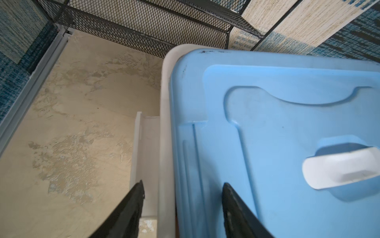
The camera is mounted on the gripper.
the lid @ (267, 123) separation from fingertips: 0.10 meters
